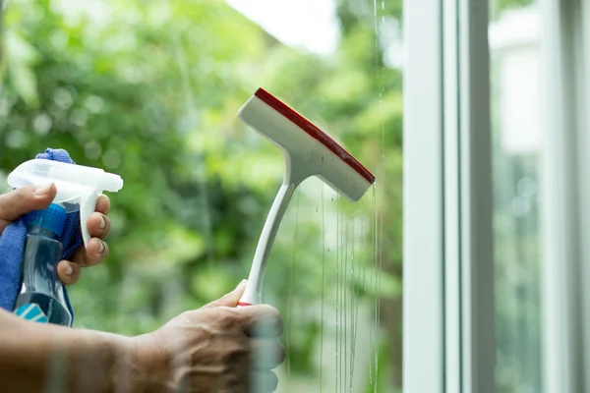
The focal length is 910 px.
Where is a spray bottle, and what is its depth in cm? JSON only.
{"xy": [51, 228], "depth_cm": 102.6}
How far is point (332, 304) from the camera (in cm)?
134.0
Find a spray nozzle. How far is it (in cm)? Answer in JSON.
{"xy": [68, 185], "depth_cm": 105.6}
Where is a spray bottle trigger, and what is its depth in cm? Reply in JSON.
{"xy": [87, 212], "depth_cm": 106.6}
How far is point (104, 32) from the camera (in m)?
1.568
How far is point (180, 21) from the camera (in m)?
1.592
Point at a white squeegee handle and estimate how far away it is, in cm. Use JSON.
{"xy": [269, 239], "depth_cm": 115.8}
